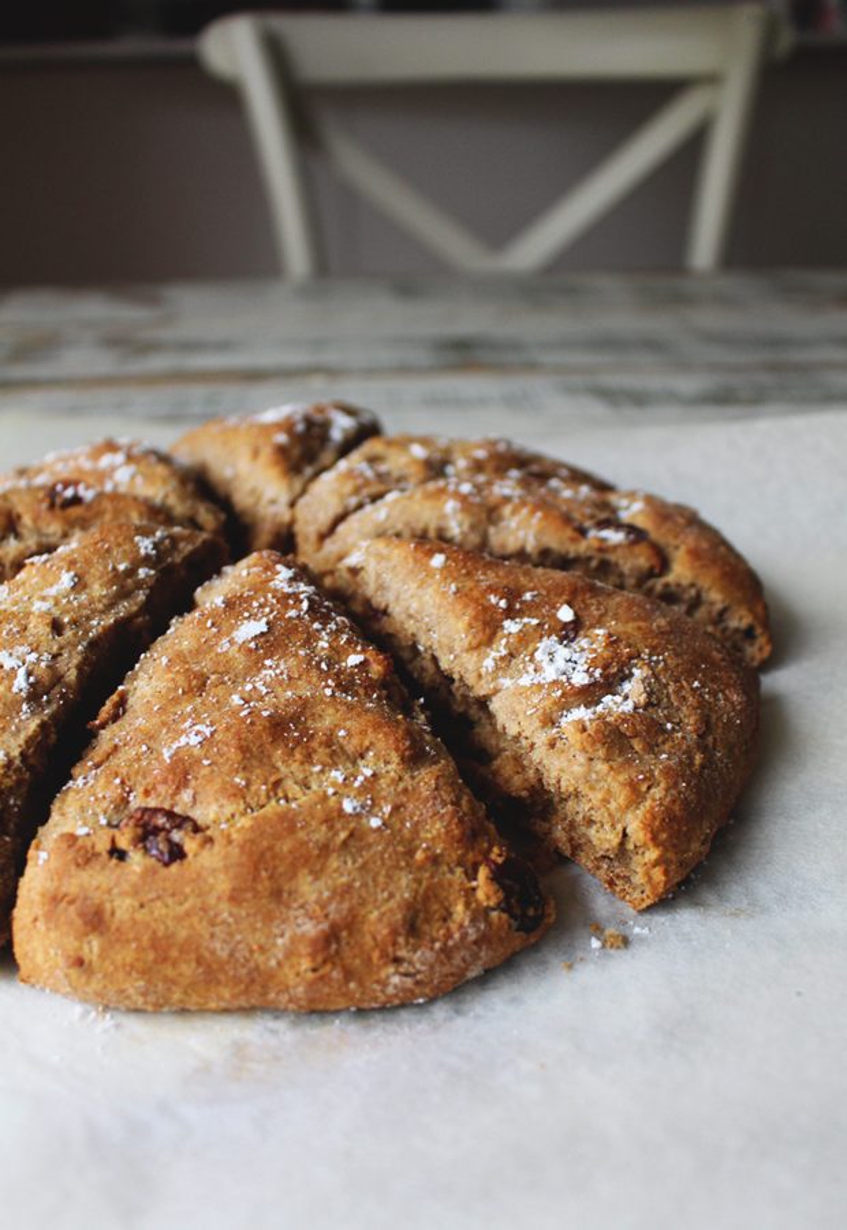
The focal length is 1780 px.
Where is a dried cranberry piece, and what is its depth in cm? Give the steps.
Pixel: (519, 893)
Edge pixels: (504, 858), (536, 930)
Size in pixels = √((536 - 504)² + (930 - 858)²) = 79 px
Actual size ≈ 1.3 cm
Depth = focal length × actual size / size in pixels = 1780 × 1.3 / 79 = 29.3 cm
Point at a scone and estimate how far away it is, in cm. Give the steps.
Pixel: (268, 826)
Edge pixels: (51, 817), (530, 871)
Size in pixels = √((530 - 51)² + (871 - 817)²) = 482 px
Actual size ≈ 7.8 cm
Depth = focal length × actual size / size in pixels = 1780 × 7.8 / 482 = 28.8 cm
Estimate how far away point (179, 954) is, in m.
0.282
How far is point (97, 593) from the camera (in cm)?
31.6
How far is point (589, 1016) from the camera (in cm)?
28.5
